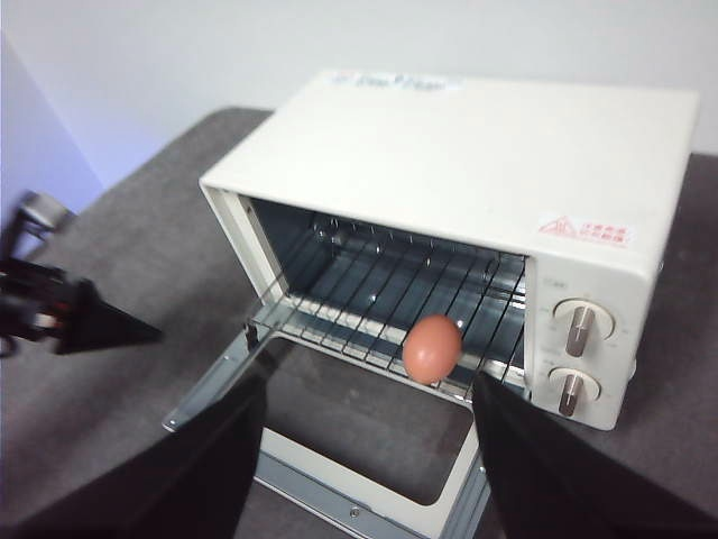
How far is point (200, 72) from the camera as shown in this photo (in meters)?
0.99

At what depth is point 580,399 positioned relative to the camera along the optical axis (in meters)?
0.38

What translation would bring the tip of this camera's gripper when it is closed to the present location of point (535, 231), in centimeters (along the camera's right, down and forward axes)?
(10.4, -5.2, 19.5)

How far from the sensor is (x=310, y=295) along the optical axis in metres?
0.53

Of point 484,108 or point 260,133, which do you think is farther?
point 260,133

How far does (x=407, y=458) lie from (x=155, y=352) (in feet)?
1.06

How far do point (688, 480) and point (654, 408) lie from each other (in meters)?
0.06

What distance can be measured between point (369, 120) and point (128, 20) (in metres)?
0.78

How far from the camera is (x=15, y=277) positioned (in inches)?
16.47

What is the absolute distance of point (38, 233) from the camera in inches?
17.00

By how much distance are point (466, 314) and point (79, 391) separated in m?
0.43

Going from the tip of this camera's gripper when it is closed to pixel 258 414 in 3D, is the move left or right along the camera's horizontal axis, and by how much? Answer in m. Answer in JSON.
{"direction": "left", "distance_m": 0.025}

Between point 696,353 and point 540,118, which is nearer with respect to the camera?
point 540,118

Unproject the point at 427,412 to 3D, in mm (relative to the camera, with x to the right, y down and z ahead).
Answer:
(55, 133, 466)

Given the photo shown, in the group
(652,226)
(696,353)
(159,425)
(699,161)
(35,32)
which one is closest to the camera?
(652,226)

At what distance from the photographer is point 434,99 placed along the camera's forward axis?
46.4 cm

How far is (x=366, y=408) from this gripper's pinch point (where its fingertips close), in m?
0.37

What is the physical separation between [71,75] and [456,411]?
4.051 ft

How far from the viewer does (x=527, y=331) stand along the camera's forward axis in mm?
365

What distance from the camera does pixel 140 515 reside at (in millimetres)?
68

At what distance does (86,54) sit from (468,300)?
1.07 metres

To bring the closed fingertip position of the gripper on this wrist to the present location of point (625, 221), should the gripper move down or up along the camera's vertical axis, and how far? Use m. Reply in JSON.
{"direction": "up", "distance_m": 0.058}

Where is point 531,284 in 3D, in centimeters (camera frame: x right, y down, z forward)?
(10.6, 1.1, 33.0)

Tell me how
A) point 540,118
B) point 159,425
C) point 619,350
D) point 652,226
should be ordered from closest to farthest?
point 652,226, point 619,350, point 540,118, point 159,425

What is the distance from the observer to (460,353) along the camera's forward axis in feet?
1.37

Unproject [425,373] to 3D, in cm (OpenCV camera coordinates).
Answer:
(4.6, 8.3, 39.9)
